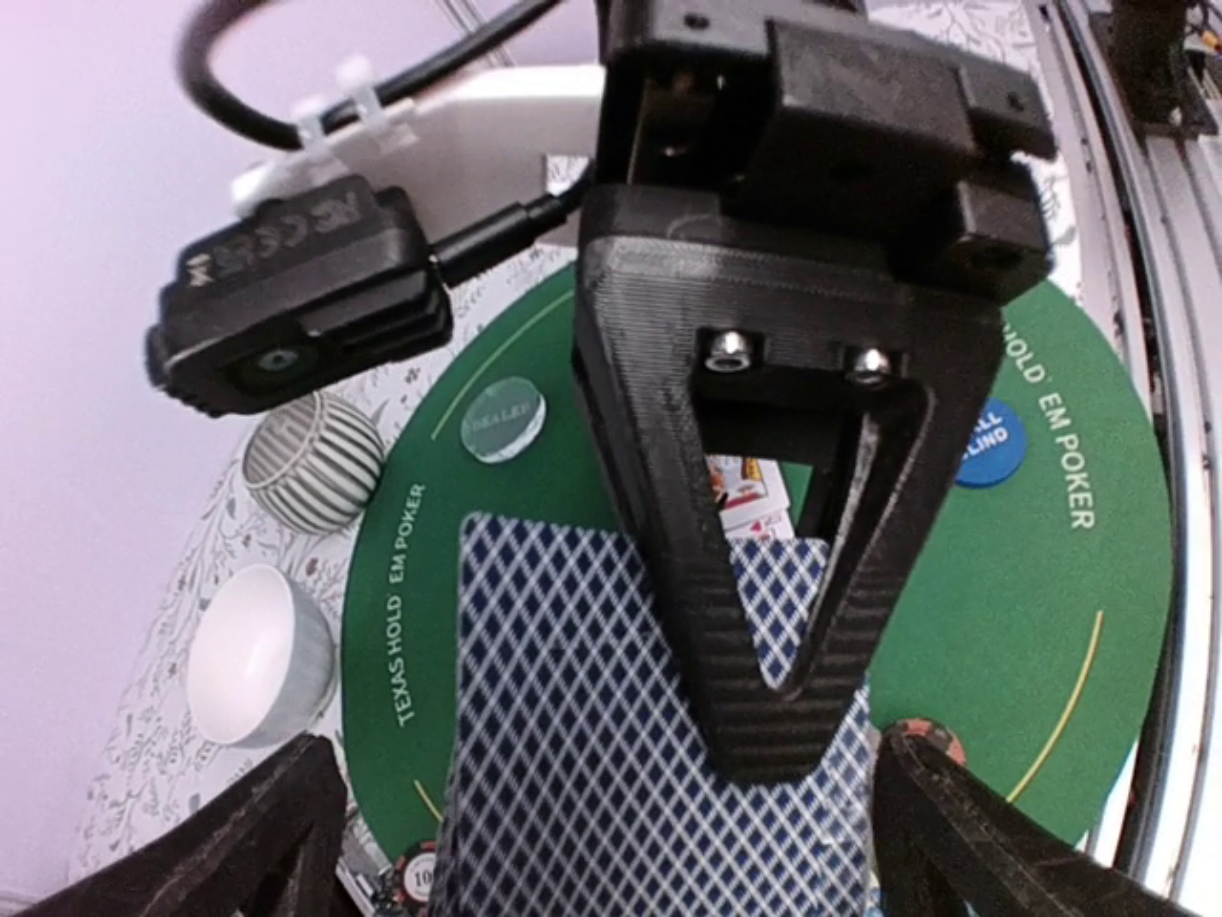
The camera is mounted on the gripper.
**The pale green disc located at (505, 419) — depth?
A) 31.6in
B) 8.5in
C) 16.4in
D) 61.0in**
C

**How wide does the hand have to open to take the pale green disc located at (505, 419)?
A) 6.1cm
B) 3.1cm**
A

